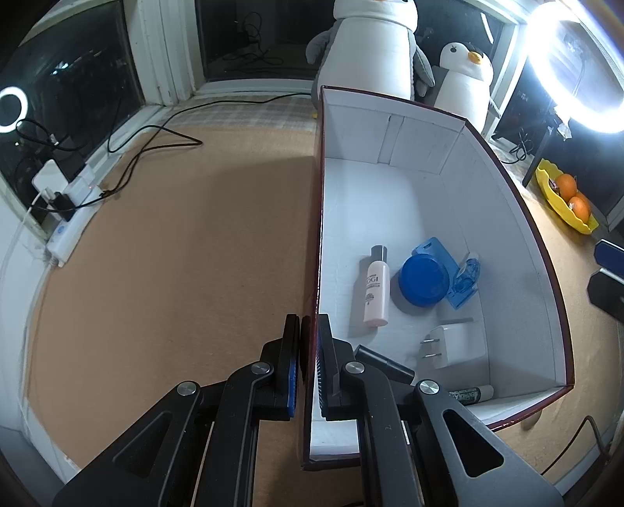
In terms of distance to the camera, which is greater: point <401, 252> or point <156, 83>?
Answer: point <156, 83>
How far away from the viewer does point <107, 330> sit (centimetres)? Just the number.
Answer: 17.0
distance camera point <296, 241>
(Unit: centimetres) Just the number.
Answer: 23.0
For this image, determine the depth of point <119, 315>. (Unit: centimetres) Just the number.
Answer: 17.9
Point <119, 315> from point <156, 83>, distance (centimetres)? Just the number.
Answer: 49.8
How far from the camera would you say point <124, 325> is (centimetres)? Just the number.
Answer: 17.5
